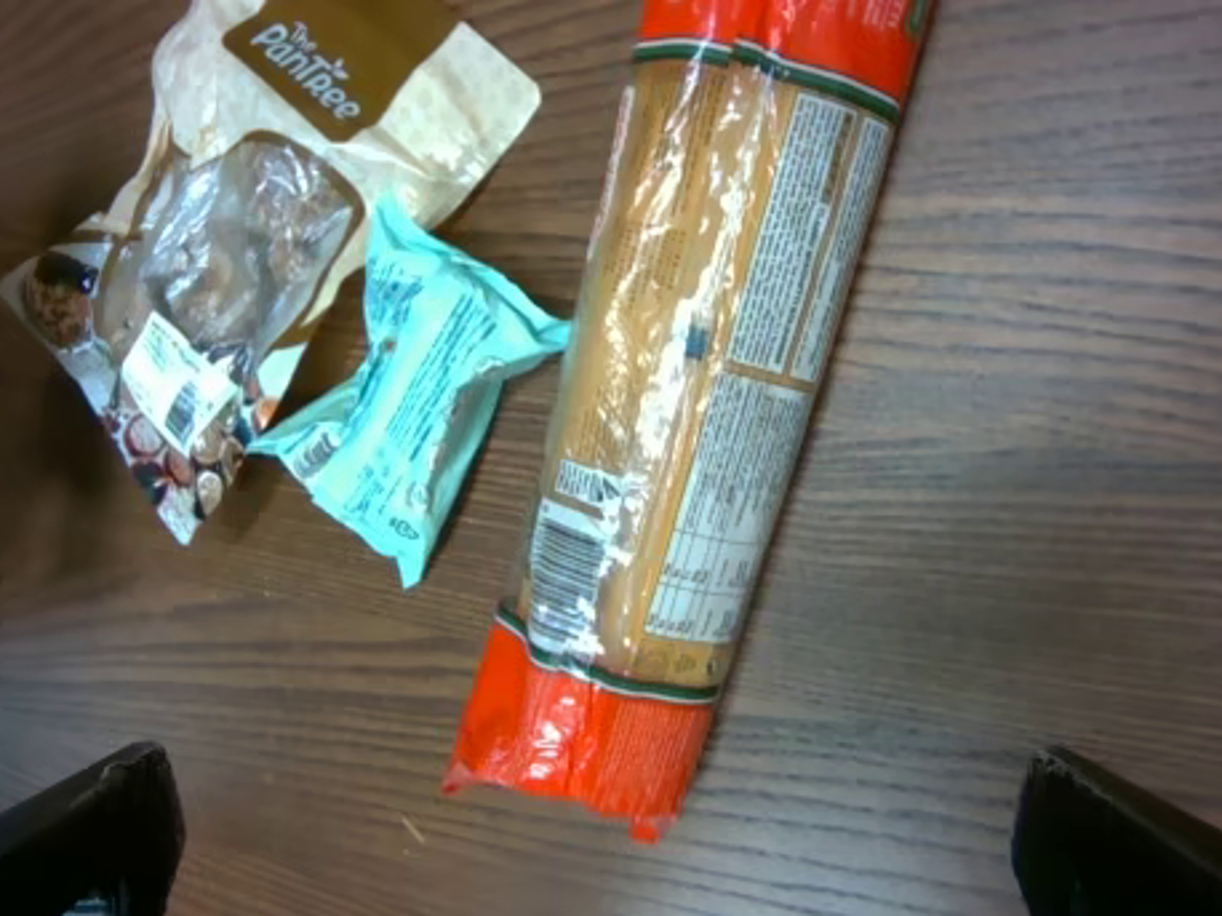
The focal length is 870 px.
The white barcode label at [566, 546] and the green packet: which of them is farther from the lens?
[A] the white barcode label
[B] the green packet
B
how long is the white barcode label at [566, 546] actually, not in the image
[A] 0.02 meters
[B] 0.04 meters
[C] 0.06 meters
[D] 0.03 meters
B
